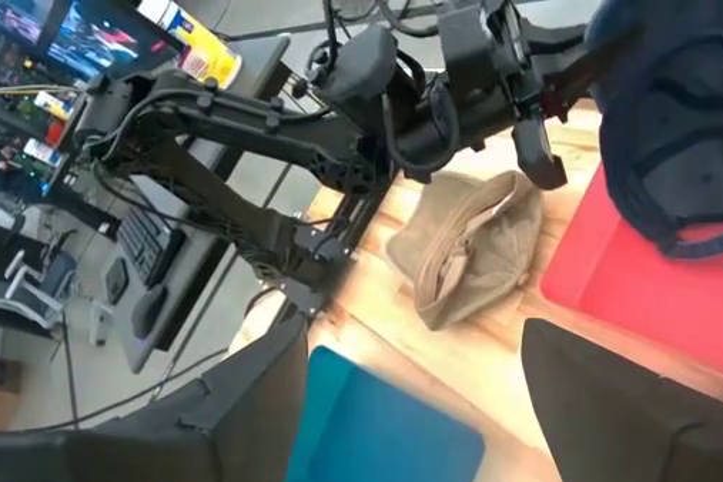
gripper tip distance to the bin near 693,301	400 mm
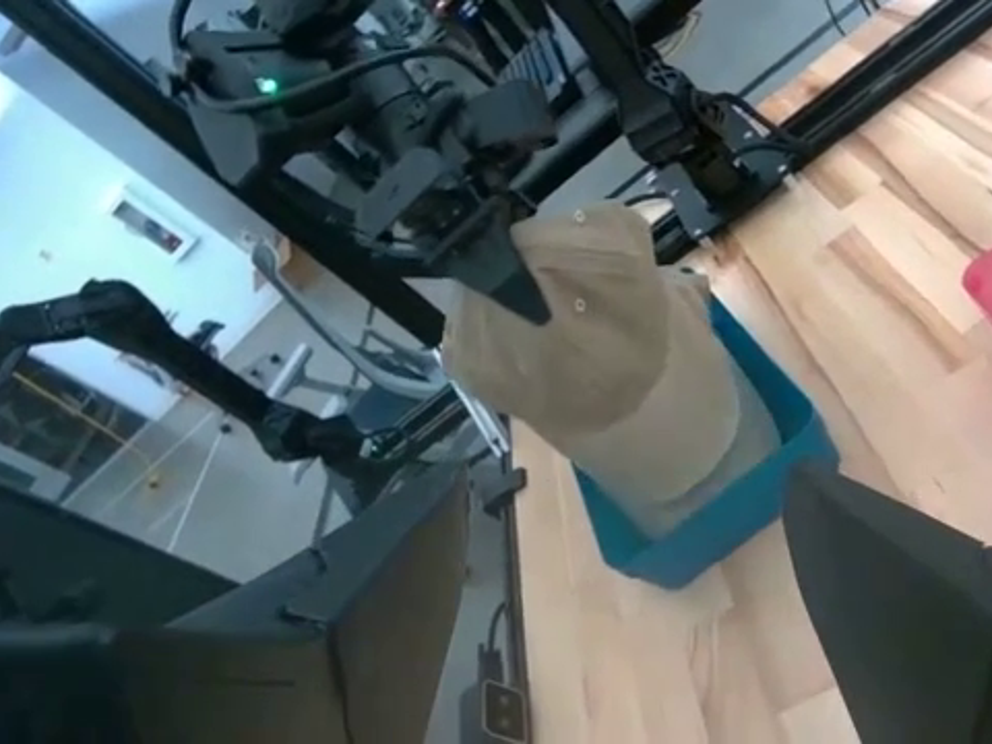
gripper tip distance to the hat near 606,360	329 mm
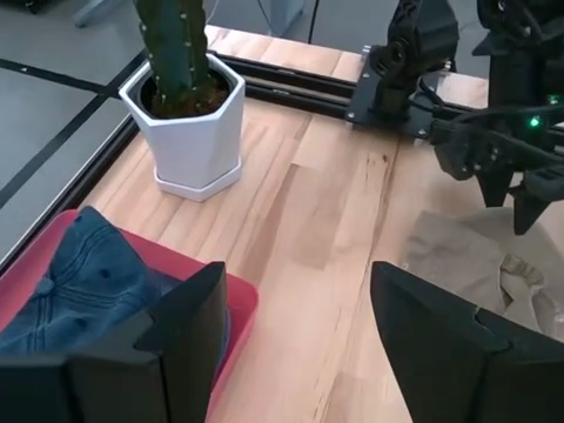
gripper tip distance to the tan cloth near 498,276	419 mm
